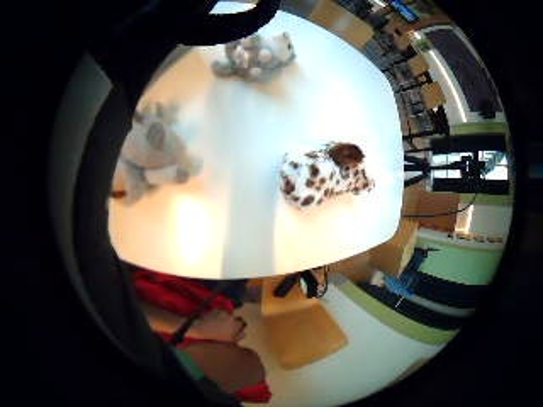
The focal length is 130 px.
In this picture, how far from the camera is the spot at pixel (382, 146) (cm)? 27.7 cm
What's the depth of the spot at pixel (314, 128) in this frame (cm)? 21.5 cm
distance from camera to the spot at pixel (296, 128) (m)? 0.206 m
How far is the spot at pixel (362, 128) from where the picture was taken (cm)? 25.0 cm
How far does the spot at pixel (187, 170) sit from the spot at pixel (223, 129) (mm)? 82 mm
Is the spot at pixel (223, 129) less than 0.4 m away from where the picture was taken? yes
